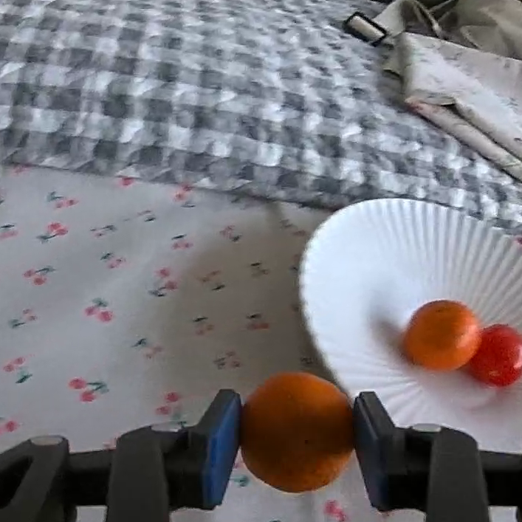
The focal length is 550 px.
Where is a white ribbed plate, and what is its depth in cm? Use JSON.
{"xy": [388, 255], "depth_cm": 34.2}
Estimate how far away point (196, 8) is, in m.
0.455
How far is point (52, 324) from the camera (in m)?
0.258
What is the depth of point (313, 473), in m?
0.138
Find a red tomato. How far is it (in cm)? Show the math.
Pixel: (499, 362)
Endpoints: (489, 384), (513, 328)
Size in the image = sqrt((513 - 489)^2 + (384 - 328)^2) = 61 px
Real size: about 3.6 cm
Depth = focal length * real size / size in the image = 550 * 3.6 / 61 = 32.5 cm
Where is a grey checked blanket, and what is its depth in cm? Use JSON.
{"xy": [69, 46], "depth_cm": 33.9}
